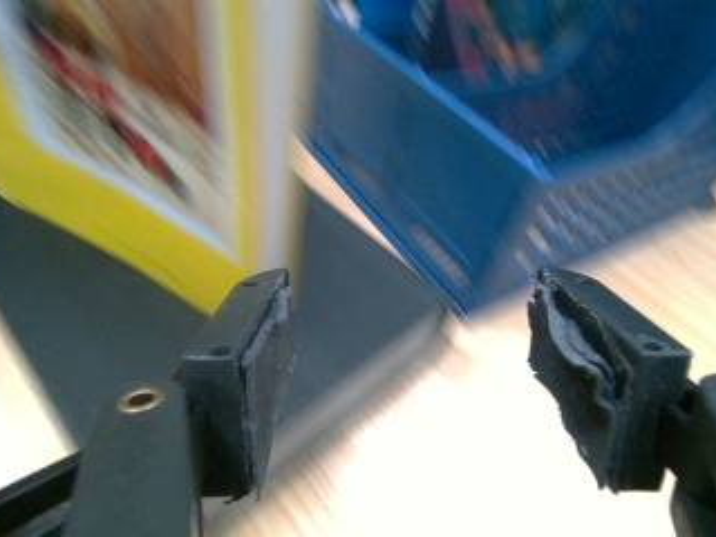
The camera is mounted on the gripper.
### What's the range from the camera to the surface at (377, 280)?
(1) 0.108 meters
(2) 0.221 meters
2

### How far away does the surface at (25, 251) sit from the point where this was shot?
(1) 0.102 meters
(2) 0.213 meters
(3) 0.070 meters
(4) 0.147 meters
2

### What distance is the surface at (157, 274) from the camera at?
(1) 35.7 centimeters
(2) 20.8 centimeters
2

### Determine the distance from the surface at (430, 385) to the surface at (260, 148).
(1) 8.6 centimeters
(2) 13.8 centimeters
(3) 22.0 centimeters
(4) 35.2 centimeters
2

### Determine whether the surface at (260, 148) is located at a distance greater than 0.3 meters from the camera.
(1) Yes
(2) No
2

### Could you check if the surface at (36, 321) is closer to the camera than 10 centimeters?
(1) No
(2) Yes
1

